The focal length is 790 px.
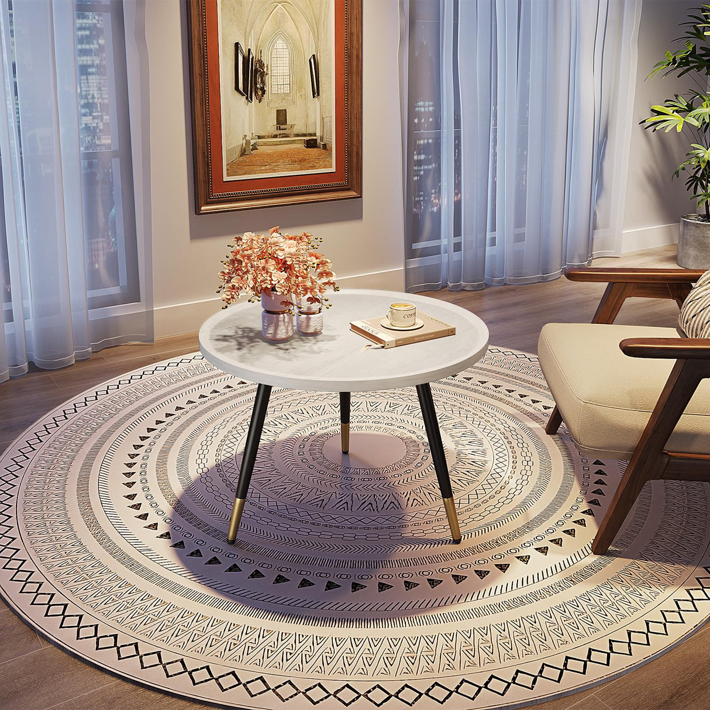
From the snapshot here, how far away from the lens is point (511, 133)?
5008mm

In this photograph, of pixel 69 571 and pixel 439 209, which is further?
pixel 439 209

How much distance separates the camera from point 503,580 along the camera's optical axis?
2.18 m

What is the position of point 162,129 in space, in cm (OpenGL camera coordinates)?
(-95, 111, -390)

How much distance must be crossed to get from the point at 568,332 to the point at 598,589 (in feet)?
2.97

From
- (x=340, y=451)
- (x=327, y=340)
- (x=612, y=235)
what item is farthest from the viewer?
(x=612, y=235)

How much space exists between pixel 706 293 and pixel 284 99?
2508mm

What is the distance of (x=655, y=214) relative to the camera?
20.6ft

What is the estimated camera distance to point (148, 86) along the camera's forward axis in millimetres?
3719

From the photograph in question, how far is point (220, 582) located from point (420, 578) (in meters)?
0.55

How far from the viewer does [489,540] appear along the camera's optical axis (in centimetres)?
238

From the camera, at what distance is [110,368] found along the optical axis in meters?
3.74

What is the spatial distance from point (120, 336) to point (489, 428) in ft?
6.50

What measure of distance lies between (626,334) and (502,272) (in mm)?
2606

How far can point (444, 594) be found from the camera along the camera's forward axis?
2125 millimetres

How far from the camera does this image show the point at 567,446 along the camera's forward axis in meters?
2.99

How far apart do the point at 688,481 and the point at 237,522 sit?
4.62 feet

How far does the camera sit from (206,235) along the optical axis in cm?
417

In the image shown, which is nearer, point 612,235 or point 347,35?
point 347,35

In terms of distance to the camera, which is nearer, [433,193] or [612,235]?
[433,193]

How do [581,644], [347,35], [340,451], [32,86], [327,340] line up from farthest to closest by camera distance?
1. [347,35]
2. [32,86]
3. [340,451]
4. [327,340]
5. [581,644]

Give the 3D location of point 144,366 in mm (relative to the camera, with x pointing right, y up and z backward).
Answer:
(-1002, -54, -3760)

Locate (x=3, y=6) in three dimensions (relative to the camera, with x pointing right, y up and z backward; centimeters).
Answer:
(-146, 145, -329)
